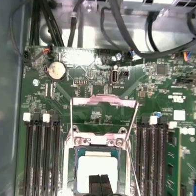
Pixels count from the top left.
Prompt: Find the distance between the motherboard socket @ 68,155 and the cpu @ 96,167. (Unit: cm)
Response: ~3.4 centimeters

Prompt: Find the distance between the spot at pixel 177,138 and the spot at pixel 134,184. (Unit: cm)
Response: ~7.1 centimeters

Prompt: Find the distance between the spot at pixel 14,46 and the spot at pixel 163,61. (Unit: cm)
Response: ~16.8 centimeters

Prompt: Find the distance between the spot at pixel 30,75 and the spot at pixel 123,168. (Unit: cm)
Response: ~15.0 centimeters

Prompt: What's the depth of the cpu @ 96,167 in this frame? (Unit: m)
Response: ~0.208 meters

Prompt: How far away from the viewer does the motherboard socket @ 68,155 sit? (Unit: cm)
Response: ~21.4 centimeters

